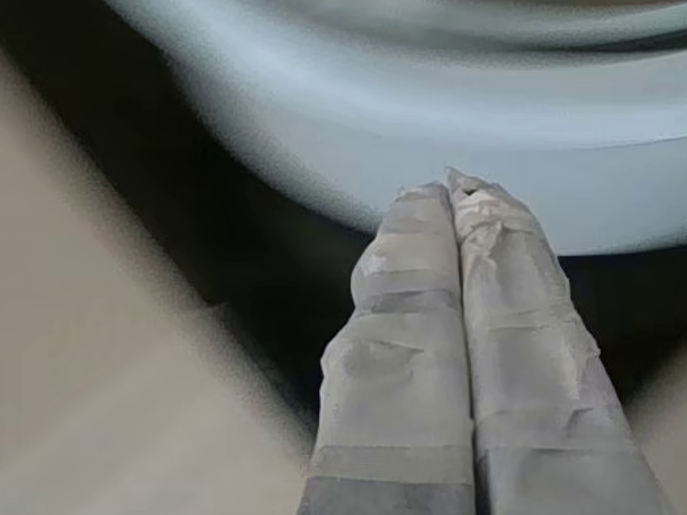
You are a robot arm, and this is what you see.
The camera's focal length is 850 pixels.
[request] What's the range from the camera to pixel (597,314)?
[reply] 30.8 cm
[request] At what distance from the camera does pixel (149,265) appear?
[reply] 34.5 cm
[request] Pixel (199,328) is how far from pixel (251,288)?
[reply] 2.6 cm
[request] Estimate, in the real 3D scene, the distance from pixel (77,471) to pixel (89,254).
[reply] 8.7 cm
